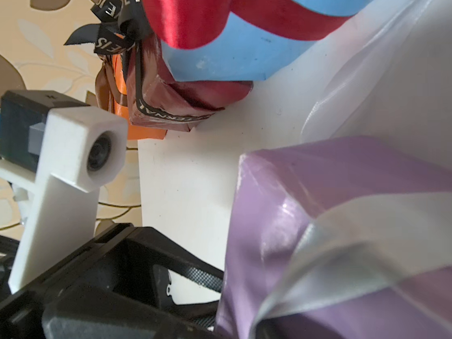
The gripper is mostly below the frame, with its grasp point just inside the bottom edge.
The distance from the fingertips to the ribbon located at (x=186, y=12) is one hundred one millimetres.
